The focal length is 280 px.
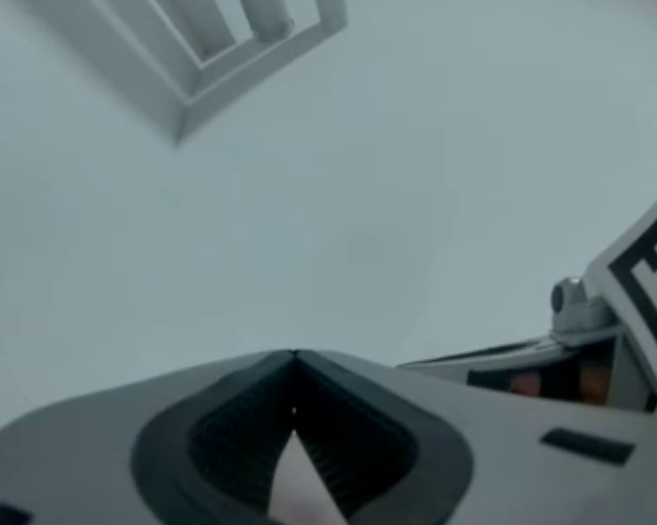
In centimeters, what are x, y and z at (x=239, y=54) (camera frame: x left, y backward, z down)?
(29.1, -75.9, -70.1)

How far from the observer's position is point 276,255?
0.620 m

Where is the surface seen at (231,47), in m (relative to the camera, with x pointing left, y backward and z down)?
(0.328, -0.772, -0.755)

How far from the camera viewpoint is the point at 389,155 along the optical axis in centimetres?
62.2

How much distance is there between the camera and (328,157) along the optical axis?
0.643 m

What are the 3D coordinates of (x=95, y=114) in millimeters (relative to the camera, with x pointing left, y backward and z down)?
(498, -426, -306)

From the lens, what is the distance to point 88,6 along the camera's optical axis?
1.028ft

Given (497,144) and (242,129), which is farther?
(242,129)

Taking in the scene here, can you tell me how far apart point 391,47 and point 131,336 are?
3.518 feet

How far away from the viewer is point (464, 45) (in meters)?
0.644

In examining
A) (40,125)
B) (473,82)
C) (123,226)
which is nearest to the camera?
(40,125)

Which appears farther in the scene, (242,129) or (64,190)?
(242,129)

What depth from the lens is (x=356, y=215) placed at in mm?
610

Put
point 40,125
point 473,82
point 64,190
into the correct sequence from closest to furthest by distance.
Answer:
point 40,125
point 64,190
point 473,82

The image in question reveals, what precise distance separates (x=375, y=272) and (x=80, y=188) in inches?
25.04

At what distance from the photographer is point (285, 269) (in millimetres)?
612

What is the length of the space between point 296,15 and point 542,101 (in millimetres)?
838

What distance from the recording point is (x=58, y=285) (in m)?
0.399

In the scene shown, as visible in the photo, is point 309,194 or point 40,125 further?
point 309,194

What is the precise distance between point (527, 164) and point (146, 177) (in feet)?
3.110

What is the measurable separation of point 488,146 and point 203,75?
2.968ft

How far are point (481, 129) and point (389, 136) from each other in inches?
8.94

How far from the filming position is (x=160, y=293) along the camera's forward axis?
0.644m
